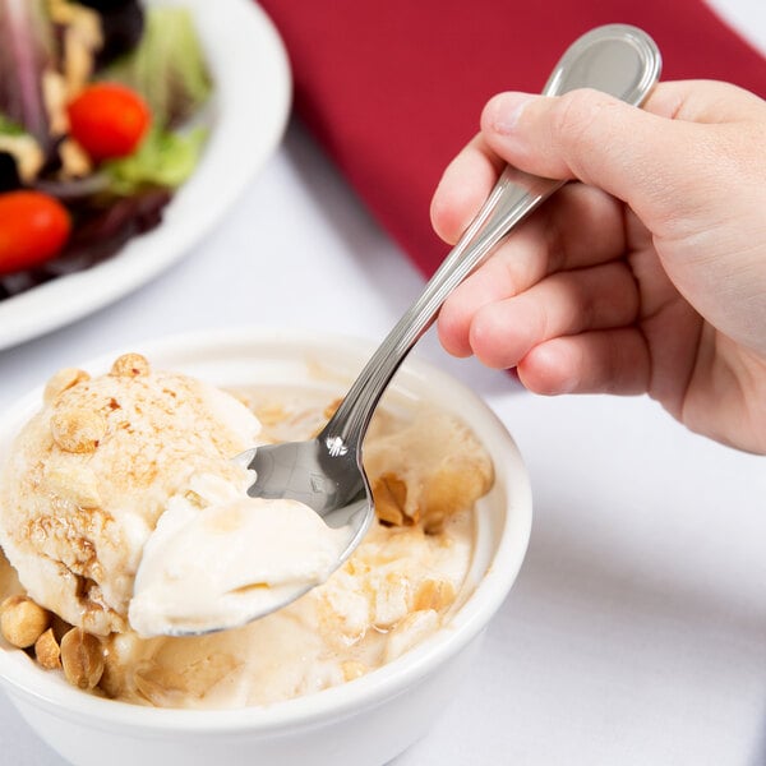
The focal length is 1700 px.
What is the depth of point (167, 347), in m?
0.393
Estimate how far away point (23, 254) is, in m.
0.490
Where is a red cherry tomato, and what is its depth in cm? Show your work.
Pixel: (109, 120)
Endpoints: (69, 118), (148, 124)
Apparent size = √((148 - 69)² + (124 - 118)²) = 79 px
Real size ≈ 2.5 cm
Distance = focal length · real size / apparent size = 1700 · 2.5 / 79 = 53.8 cm
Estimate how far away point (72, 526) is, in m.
0.332
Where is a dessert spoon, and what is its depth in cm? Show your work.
Pixel: (503, 208)
Endpoints: (248, 617), (631, 30)
Apparent size = √((631 - 248)² + (617 - 30)²) = 701 px
Real size ≈ 15.2 cm
Distance = focal length · real size / apparent size = 1700 · 15.2 / 701 = 36.9 cm
